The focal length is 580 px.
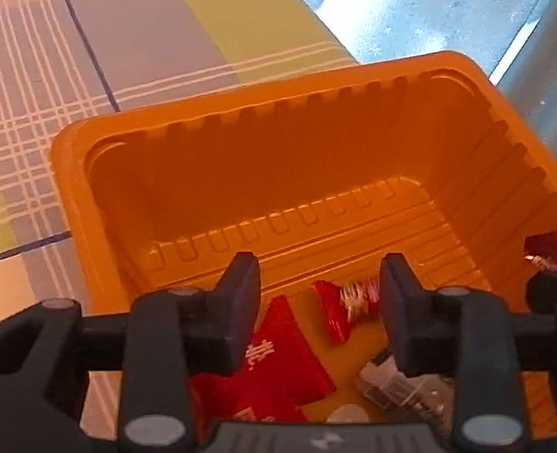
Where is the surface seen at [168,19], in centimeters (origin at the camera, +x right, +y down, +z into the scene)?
(-7.2, -13.0, 34.9)

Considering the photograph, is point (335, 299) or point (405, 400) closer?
point (405, 400)

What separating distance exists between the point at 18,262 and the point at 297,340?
0.13m

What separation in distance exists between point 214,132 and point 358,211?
0.10 meters

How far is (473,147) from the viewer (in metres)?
0.28

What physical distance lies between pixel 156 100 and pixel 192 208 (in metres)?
0.09

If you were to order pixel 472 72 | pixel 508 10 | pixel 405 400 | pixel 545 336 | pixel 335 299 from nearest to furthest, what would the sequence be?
pixel 545 336 → pixel 405 400 → pixel 335 299 → pixel 472 72 → pixel 508 10

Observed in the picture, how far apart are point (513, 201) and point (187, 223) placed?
0.515 feet

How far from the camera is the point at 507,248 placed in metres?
0.28

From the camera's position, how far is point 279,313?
242 millimetres

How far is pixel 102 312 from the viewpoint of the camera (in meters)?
0.18

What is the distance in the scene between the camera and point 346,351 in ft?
0.84

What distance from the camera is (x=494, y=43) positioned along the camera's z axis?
0.82 meters

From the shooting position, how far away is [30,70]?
11.95 inches

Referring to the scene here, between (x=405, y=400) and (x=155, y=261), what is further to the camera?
(x=155, y=261)

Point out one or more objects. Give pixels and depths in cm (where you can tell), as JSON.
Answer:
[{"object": "clear wrapper", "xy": [402, 383]}, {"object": "small red candy", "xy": [349, 308], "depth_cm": 25.7}, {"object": "larger red packet", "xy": [275, 356], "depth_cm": 22.5}, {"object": "orange plastic tray", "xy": [278, 133], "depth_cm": 25.3}]

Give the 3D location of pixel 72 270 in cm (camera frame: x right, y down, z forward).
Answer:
(-9.3, 2.2, 25.2)

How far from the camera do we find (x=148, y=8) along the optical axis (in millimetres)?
351
